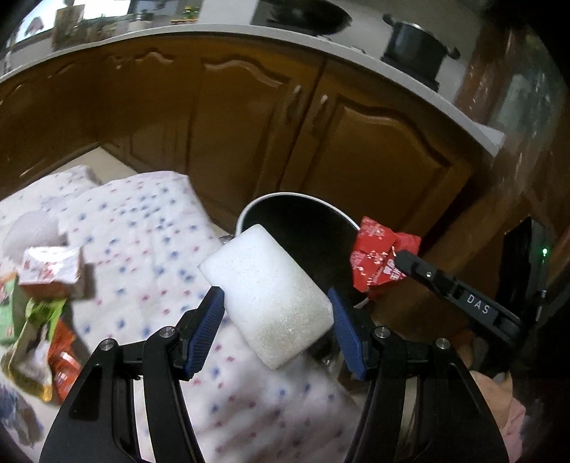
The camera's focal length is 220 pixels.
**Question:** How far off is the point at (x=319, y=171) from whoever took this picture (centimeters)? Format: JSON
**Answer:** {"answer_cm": 57.3}

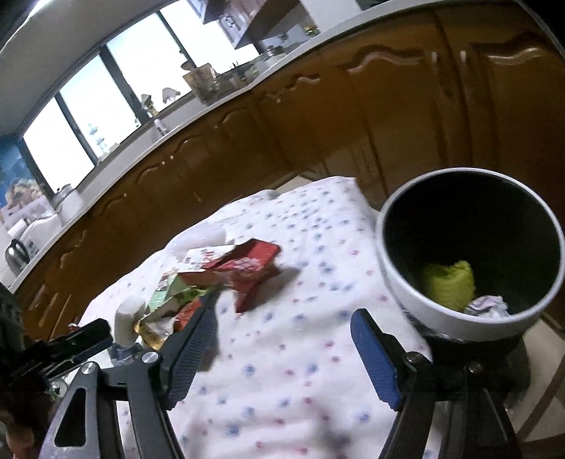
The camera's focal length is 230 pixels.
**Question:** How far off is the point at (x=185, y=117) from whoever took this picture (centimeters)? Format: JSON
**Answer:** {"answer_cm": 169.4}

